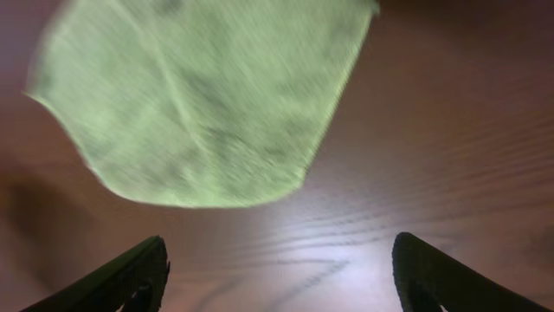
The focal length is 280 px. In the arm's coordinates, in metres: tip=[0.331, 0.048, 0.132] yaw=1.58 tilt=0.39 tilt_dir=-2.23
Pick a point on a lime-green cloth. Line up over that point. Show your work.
Lime-green cloth: at (187, 87)
Spot straight below the gripper: (330, 165)
Gap right in the picture ≈ -0.131 m
Gap up in the picture ≈ 0.065 m
Picture right, in the arm's axes = (cos(yaw), sin(yaw)) = (cos(1.58), sin(1.58)) = (-0.009, 1.000)
Picture up, in the arm's axes = (-sin(yaw), cos(yaw)) = (-1.000, -0.009)
Move = gap right × picture right + gap up × picture up = -0.131 × (-0.009, 1.000) + 0.065 × (-1.000, -0.009) = (-0.064, -0.132) m
New position = tip + move = (0.331, 0.048) + (-0.064, -0.132) = (0.267, -0.084) m
Length of the move = √((-0.064)² + (-0.132)²) = 0.147 m
Already lined up (within 0.02 m)? 0.147 ≥ 0.02, so no
